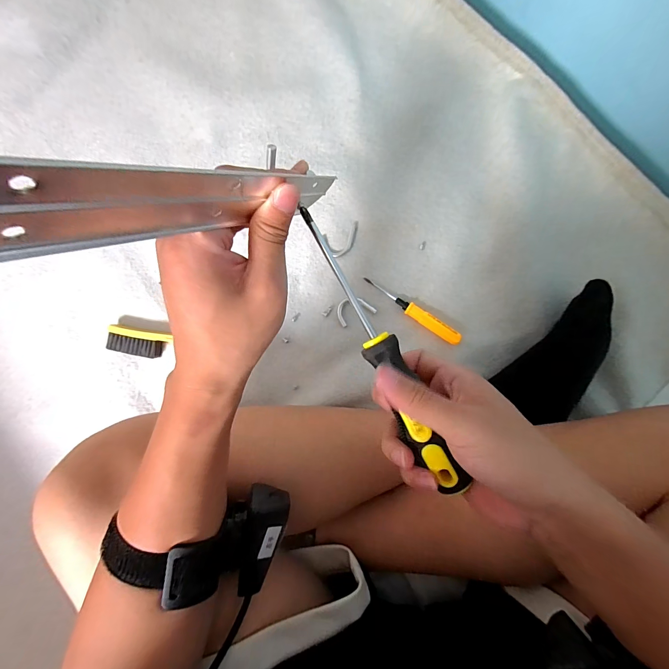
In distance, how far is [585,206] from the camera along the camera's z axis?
0.340 m

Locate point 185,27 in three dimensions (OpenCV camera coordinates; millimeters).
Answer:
(-198, -407, 425)

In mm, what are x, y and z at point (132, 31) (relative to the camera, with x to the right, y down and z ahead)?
(-273, -408, 432)

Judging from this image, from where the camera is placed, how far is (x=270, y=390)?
38.6cm

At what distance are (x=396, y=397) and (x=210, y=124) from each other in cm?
42.0

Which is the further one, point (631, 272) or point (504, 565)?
point (631, 272)

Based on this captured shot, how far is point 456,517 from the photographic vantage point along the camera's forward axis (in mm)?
276

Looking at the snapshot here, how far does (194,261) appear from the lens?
15.0 cm

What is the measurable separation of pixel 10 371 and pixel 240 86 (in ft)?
1.528

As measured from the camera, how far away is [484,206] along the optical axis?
14.09 inches

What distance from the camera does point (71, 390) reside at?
0.409 meters

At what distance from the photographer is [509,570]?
252mm

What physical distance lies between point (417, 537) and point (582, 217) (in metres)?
0.366

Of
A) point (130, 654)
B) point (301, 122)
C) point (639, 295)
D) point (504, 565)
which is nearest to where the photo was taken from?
point (130, 654)

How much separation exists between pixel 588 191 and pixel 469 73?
0.611ft

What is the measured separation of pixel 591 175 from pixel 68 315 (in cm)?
63.1

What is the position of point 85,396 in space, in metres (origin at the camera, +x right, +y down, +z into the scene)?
(-0.317, 0.078, 0.407)

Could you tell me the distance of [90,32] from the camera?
1.411 feet

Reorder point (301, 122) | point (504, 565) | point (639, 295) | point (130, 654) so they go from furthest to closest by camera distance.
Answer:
point (301, 122) > point (639, 295) > point (504, 565) > point (130, 654)

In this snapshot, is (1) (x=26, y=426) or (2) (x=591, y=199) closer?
(2) (x=591, y=199)

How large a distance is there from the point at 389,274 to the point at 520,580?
11.88 inches

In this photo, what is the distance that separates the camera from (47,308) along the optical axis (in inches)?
16.39
